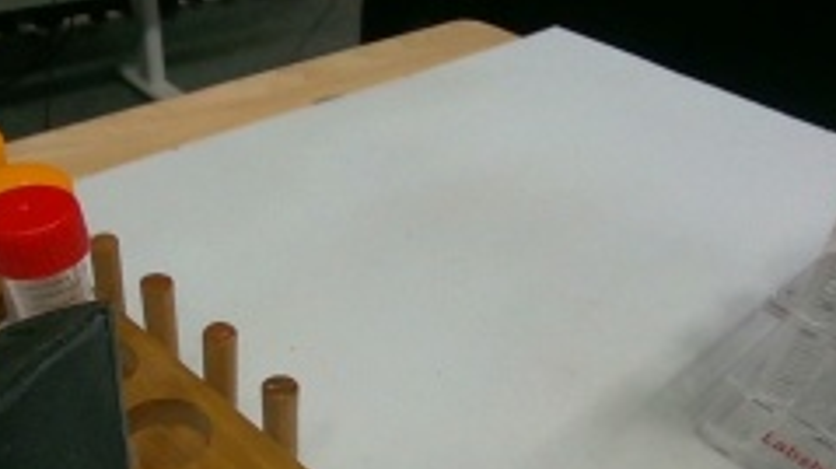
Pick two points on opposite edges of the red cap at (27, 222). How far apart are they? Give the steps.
Real size ≈ 1.9 cm
Opposite edges: (17, 191), (45, 274)
Size in pixels = √((45 − 17)² + (274 − 191)²) = 88 px
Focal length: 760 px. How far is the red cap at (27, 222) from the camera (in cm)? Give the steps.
Depth = focal length × real size ÷ size in pixels = 760 × 1.9 ÷ 88 = 16.4 cm
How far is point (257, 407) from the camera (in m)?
0.298
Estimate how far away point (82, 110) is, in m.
1.737
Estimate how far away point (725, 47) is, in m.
1.030
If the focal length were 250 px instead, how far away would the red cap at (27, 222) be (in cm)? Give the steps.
Depth = focal length × real size ÷ size in pixels = 250 × 1.9 ÷ 88 = 5.4 cm
